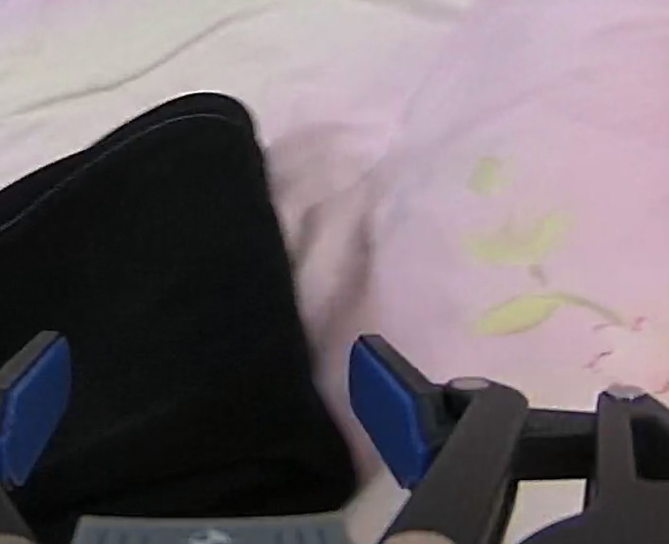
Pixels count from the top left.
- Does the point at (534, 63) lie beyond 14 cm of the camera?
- Yep
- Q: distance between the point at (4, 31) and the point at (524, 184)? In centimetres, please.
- 43.9 cm
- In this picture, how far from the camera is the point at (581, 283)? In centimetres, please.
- 19.6 cm
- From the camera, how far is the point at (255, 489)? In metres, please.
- 0.171 m
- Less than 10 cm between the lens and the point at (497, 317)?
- Nope
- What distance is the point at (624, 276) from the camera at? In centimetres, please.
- 19.4 cm
